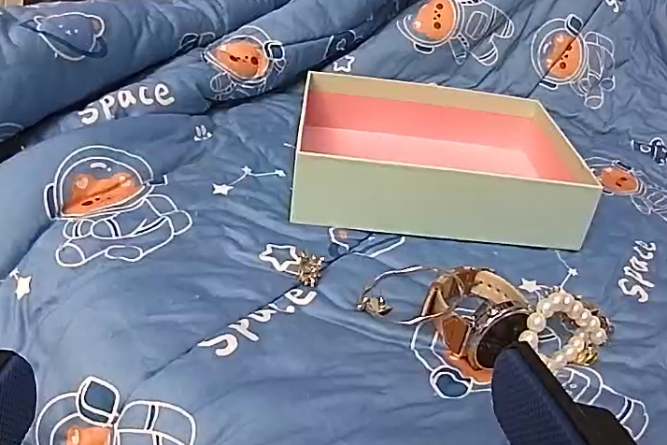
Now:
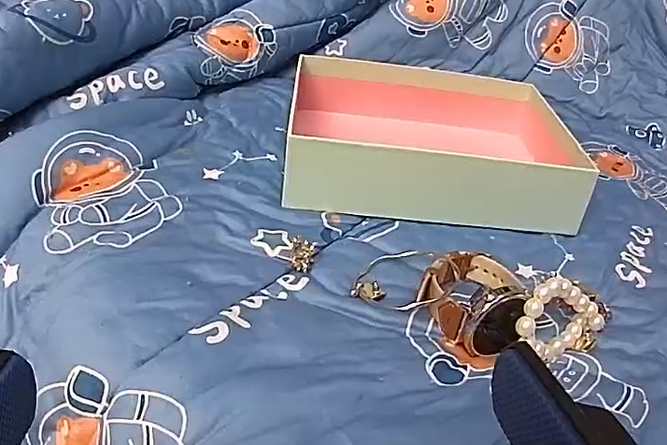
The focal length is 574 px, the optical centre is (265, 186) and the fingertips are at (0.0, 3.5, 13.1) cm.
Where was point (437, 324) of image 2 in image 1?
[441, 338]
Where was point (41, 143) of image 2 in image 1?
[53, 157]
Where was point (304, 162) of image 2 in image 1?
[311, 178]
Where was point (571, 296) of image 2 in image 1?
[573, 311]
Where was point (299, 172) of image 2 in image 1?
[307, 188]
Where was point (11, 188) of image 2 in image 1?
[23, 201]
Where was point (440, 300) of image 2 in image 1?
[444, 314]
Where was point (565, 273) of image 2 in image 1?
[568, 288]
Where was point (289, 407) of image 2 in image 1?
[293, 417]
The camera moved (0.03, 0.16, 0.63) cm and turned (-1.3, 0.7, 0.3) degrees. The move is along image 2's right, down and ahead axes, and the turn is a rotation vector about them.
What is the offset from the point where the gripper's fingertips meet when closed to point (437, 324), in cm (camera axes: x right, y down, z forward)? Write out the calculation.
Same point in image 1: (441, 338)
Lens distortion: too large to triangulate
Depth by eye ≈ 26.7 cm
Right of the camera ≈ 8.5 cm
Down from the camera ≈ 6.8 cm
Offset = (right, down, depth) - fingertips = (8.5, 6.8, 26.7) - (0.0, 3.5, 13.1) = (8.5, 3.3, 13.6) cm
Between the fingers? no
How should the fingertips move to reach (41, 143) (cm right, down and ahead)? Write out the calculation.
Same point in image 1: (53, 157)
Lens distortion: small
Without the rotation = (53, 157) rotated by (1.3, -0.7, -0.3) degrees = (45, 145)
Disparity in x = 45 - 41 = 4 px, too small to triangulate
Depth by eye ≈ 33.6 cm
Right of the camera ≈ -13.8 cm
Down from the camera ≈ -2.7 cm
Offset = (right, down, depth) - fingertips = (-13.8, -2.7, 33.6) - (0.0, 3.5, 13.1) = (-13.8, -6.2, 20.5) cm
Between the fingers? no
